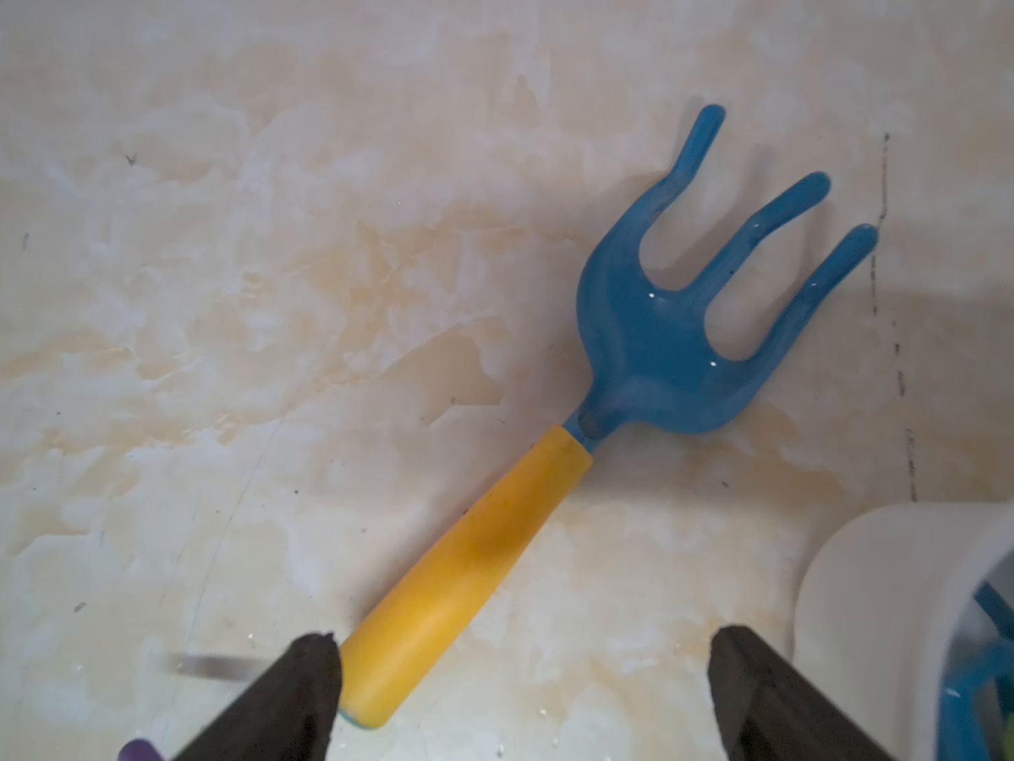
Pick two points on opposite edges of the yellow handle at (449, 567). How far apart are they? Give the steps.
Actual span ≈ 2.3 cm
Edge pixels: (429, 550), (487, 598)
Apparent span = sqrt((487 - 429)^2 + (598 - 550)^2) = 75 px
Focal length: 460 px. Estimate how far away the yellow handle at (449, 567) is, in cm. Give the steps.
Distance from the camera = focal length * actual span / apparent span = 460 * 2.3 / 75 = 14.1 cm
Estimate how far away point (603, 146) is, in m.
0.176
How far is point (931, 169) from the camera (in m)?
0.175
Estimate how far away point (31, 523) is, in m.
0.163
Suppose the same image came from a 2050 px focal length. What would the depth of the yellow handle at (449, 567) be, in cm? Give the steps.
Distance from the camera = focal length * actual span / apparent span = 2050 * 2.3 / 75 = 62.9 cm
